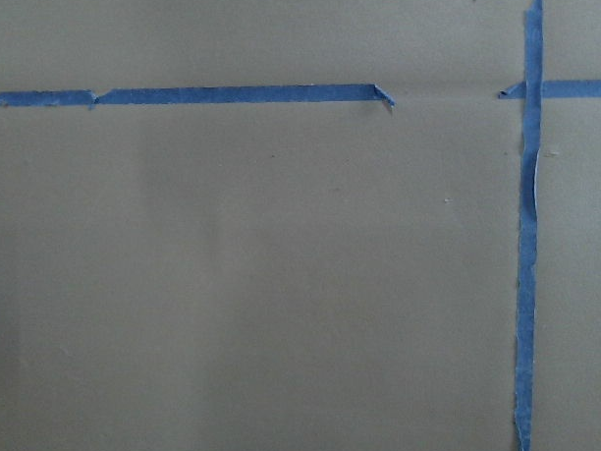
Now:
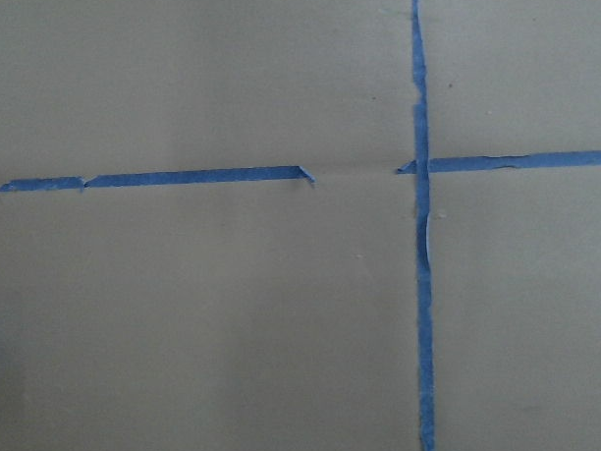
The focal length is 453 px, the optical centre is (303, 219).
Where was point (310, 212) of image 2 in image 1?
[387, 144]
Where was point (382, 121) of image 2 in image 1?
[484, 30]
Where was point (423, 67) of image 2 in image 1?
out of view
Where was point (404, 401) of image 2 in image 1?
[494, 379]
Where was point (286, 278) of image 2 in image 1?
[352, 225]
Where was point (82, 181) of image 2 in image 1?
[93, 96]
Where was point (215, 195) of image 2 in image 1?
[264, 118]
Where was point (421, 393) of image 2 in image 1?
[517, 370]
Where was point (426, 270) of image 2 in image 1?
[532, 220]
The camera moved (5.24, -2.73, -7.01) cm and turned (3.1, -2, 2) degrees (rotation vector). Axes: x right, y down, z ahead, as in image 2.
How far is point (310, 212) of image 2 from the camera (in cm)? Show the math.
Match in image 1: (387, 144)
Lens distortion: small
With the camera's turn undone = (387, 144) rotated by (-3.1, 2, -2) degrees = (401, 165)
Disparity in x = 401 - 310 = 91 px
Pixels from centre = 401 - 303 = 98 px
Depth = (focal length × move right - pixels from centre × move ahead) / disparity = (453 × 5.24 - 98 × (-7.01)) / 91 = (2373.72 - (-686.98)) / 91 = 3060.7 / 91 = 33.6 cm
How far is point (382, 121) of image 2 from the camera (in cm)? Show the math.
Match in image 1: (484, 30)
Lens distortion: small
With the camera's turn undone = (484, 30) rotated by (-3.1, 2, -2) degrees = (492, 49)
Disparity in x = 492 - 382 = 110 px
Pixels from centre = 492 - 303 = 189 px
Depth = (focal length × move right - pixels from centre × move ahead) / disparity = (453 × 5.24 - 189 × (-7.01)) / 110 = (2373.72 - (-1324.89)) / 110 = 3698.61 / 110 = 33.6 cm
